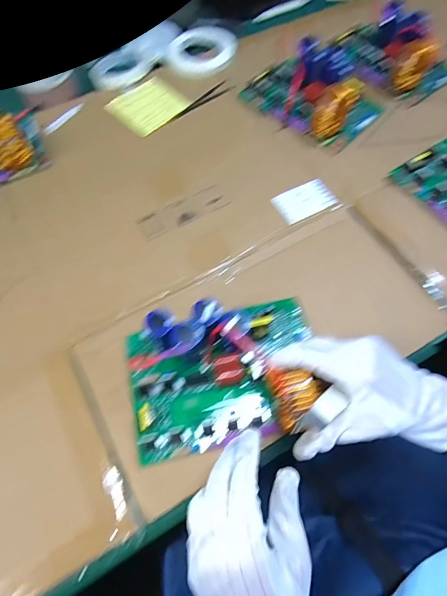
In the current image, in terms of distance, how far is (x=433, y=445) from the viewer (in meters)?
0.32

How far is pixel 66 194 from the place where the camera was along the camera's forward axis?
51.0 cm

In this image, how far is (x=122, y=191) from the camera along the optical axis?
51.2 cm

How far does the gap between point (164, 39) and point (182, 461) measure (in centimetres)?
69.7

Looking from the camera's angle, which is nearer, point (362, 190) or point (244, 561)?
point (244, 561)

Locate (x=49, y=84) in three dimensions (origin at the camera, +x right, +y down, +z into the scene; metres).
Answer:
(-0.277, -0.339, 0.579)

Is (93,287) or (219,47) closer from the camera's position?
(93,287)

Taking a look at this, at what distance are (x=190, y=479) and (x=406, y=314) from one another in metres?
0.31

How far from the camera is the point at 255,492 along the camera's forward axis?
0.27 metres

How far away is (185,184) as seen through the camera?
51.4 cm

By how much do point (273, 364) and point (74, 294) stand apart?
0.864 feet

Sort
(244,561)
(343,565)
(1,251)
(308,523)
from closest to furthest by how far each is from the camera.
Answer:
(244,561)
(343,565)
(308,523)
(1,251)

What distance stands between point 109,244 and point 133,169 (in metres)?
0.13

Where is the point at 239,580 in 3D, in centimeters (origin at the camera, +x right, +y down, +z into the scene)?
(1.1, 18.9, 24.4)

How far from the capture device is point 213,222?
18.83 inches

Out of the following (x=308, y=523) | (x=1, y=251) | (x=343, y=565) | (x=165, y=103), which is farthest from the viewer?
(x=165, y=103)

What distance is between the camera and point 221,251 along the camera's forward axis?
1.519 feet

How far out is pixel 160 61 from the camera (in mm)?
631

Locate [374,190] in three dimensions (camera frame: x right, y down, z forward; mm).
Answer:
(211, -150, 507)

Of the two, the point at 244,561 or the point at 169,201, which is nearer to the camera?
the point at 244,561

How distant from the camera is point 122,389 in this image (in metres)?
0.39

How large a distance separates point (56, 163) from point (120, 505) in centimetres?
46.1

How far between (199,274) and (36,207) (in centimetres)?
25.0
